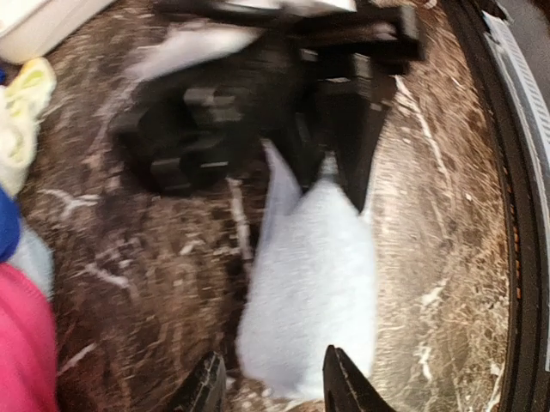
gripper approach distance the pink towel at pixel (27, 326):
3.2 cm
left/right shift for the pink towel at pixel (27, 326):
left by 16.3 cm
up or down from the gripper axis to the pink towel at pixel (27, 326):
down
